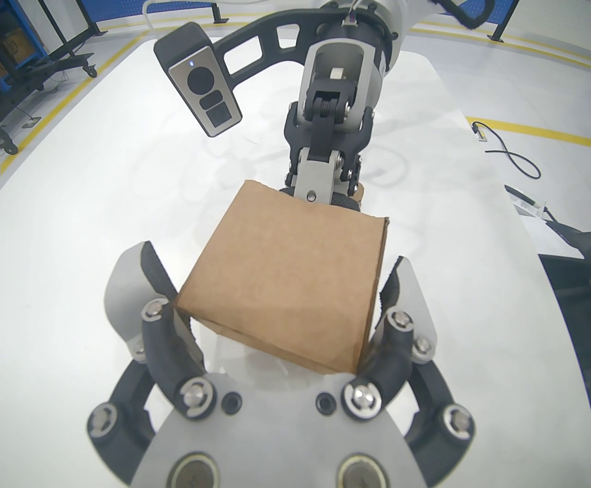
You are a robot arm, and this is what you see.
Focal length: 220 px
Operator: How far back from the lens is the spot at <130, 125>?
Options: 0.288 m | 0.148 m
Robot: 0.288 m
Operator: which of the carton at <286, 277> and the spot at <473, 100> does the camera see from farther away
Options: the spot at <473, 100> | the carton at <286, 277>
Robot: the spot at <473, 100>
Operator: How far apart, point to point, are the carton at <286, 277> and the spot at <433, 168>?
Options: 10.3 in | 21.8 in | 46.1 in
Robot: 10.3 in
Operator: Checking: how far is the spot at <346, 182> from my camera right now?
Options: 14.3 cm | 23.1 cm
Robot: 14.3 cm
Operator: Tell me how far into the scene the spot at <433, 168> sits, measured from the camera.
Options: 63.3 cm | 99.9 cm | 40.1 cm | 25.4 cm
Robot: 25.4 cm
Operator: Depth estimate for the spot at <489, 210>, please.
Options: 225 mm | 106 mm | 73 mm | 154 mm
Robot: 225 mm
